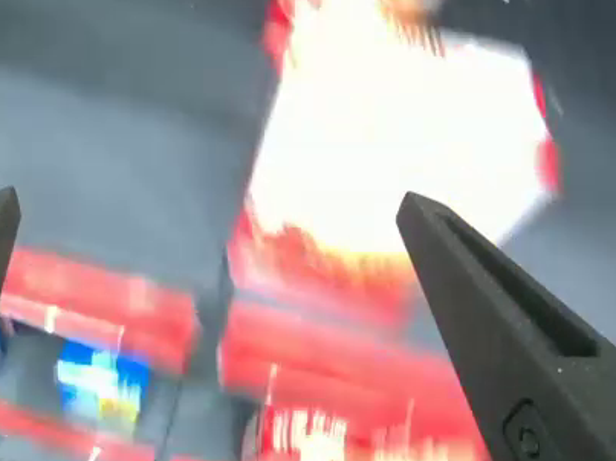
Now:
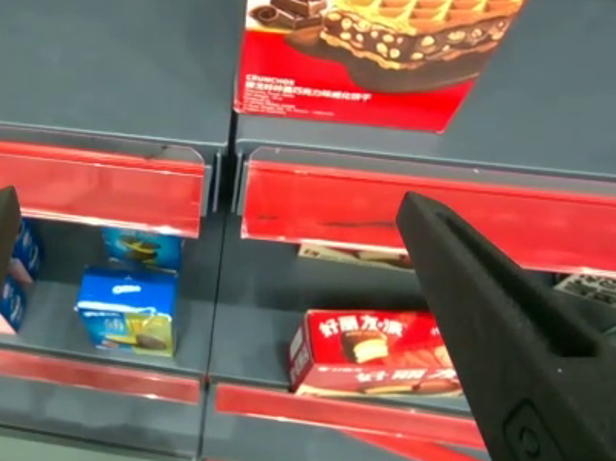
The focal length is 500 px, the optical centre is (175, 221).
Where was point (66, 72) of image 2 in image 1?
[92, 200]
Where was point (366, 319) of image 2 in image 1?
[315, 417]
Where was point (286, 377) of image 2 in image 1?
[236, 460]
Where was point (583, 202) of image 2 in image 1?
hidden
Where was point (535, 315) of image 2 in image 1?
on the gripper
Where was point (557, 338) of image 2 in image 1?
on the gripper
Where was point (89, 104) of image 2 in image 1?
[107, 233]
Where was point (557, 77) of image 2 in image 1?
hidden
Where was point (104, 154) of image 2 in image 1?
[114, 280]
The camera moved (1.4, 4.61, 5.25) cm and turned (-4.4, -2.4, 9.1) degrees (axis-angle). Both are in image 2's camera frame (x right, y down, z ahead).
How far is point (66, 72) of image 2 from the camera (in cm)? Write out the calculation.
In image 1: (92, 200)
Lens distortion: small
Corrected for the turn = (92, 200) rotated by (4.4, 2.4, -9.1) degrees = (108, 174)
Disparity in y = 174 - 72 = 102 px
Pixels from centre = 174 - 221 = -47 px
Depth = (focal length * move down - pixels from centre * move ahead) / disparity = (500 * 4.61 - (-47) * 5.25) / 102 = (2305 - (-246.75)) / 102 = 2551.75 / 102 = 25.0 cm
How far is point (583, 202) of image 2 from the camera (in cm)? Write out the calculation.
In image 1: hidden, so can't triangulate
Depth by eye ~ 20.5 cm
